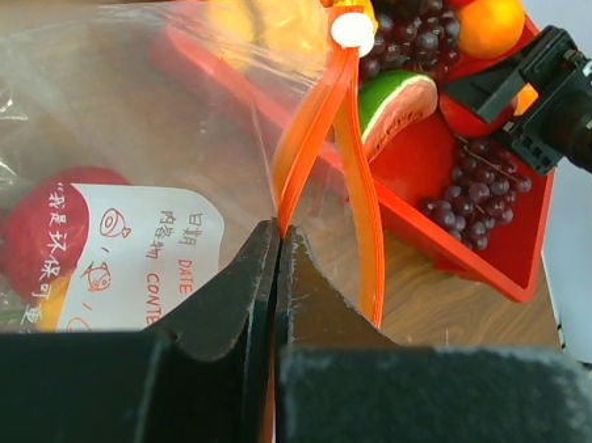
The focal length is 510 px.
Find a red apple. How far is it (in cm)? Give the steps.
Location: (37, 256)
Endpoints: (13, 286), (88, 166)
Apparent span = sqrt((88 - 13)**2 + (286 - 166)**2) = 142 px
Real span ~ 7.3 cm
Distance from the camera = focal length * real span / apparent span = 510 * 7.3 / 142 = 26.2 cm
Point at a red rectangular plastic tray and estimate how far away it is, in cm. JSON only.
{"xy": [411, 171], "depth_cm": 52.3}
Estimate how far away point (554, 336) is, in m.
0.686
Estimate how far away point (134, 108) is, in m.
0.315
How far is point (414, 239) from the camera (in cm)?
47.5
